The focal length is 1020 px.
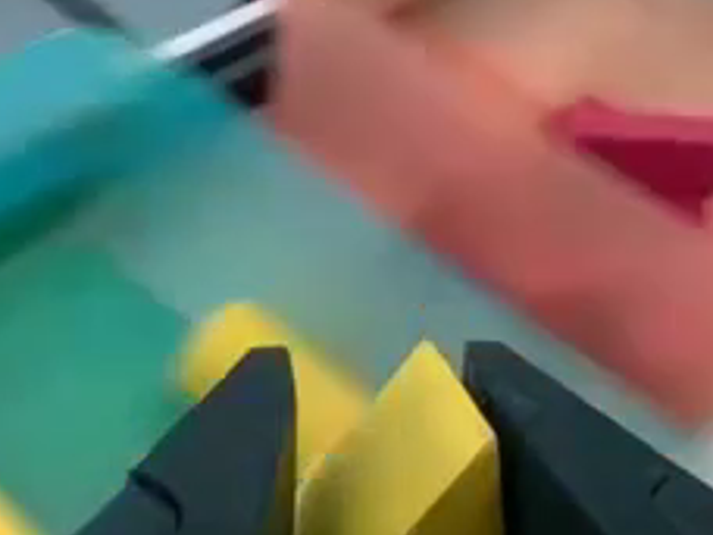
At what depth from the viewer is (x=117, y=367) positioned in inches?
10.15

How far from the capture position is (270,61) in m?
0.335

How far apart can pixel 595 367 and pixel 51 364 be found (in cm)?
15.4

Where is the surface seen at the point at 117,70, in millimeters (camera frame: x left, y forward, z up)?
(60, 248, 49)

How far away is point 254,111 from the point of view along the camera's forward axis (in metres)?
0.336

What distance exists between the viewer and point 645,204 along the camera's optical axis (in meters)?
0.263

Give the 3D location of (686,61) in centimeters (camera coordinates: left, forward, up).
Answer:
(-11.8, 37.2, 7.5)

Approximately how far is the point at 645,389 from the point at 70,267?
0.543 feet

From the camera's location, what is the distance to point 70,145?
0.852ft

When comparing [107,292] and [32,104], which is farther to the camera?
[107,292]

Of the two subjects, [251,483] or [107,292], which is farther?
[107,292]

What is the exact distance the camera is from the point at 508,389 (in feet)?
0.310

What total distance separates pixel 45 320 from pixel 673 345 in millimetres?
169

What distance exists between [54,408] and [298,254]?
0.072 metres

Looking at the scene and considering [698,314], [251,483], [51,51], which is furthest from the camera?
[698,314]

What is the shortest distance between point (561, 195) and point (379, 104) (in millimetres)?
60

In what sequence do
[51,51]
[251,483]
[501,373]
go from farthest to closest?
[51,51] → [501,373] → [251,483]

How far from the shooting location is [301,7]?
0.295m

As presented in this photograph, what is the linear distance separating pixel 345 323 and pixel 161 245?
0.059m

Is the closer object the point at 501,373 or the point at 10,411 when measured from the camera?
the point at 501,373

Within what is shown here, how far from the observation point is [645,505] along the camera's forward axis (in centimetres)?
7.3

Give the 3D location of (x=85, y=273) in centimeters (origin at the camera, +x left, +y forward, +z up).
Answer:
(7.5, 27.4, -0.2)

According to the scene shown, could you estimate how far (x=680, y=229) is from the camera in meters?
0.261
